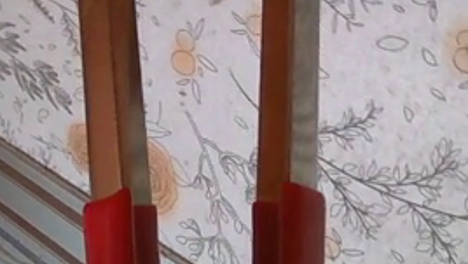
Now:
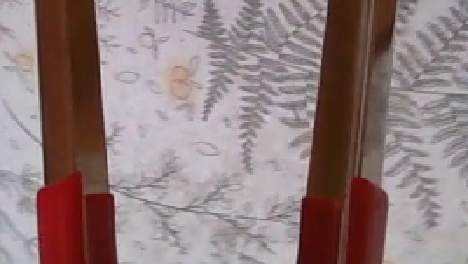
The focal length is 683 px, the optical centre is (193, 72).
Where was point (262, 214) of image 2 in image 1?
out of view
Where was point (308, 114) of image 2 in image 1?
out of view
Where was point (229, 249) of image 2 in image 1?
out of view
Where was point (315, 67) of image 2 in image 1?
out of view
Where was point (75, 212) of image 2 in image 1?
on the gripper
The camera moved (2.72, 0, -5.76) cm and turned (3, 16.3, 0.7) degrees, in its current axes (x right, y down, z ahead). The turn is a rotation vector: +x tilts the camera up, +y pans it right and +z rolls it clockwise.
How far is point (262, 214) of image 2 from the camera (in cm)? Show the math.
Same point in image 1: out of view, so can't triangulate
Depth by eye ≈ 27.5 cm
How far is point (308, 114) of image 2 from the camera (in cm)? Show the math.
Same point in image 1: out of view, so can't triangulate
Depth by eye ≈ 25.8 cm
